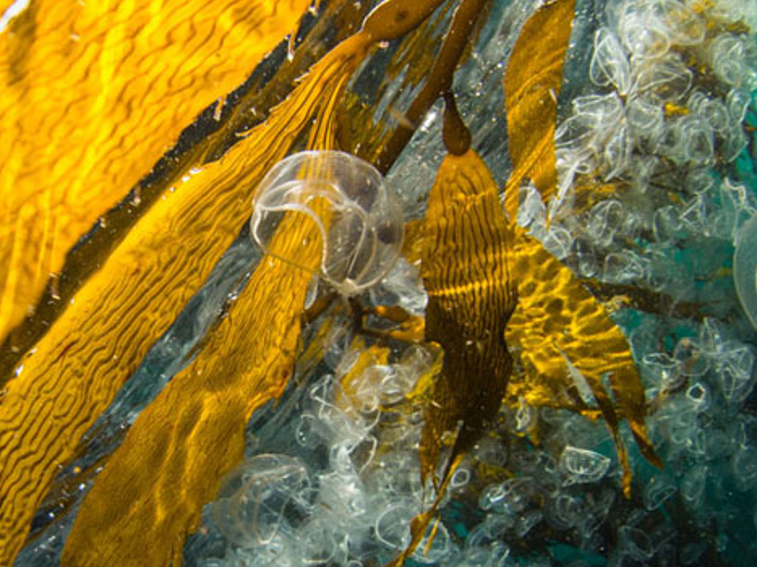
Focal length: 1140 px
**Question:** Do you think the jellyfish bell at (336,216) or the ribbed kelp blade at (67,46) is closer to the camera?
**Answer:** ribbed kelp blade

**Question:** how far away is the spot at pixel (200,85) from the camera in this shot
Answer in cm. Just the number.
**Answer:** 30.4

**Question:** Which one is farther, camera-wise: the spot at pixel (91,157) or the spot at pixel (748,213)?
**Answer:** spot at pixel (748,213)

